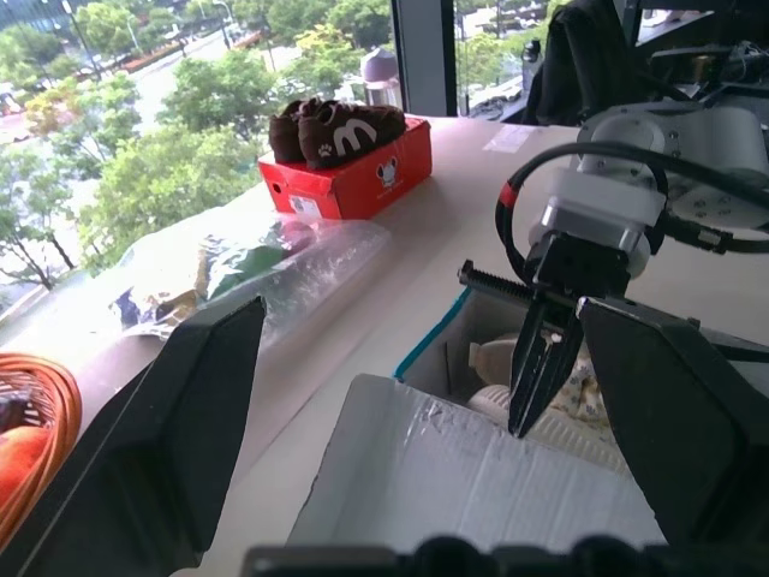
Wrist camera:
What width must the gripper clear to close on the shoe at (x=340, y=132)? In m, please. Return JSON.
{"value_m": 0.063}
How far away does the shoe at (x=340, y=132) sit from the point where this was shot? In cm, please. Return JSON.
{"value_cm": 55.2}
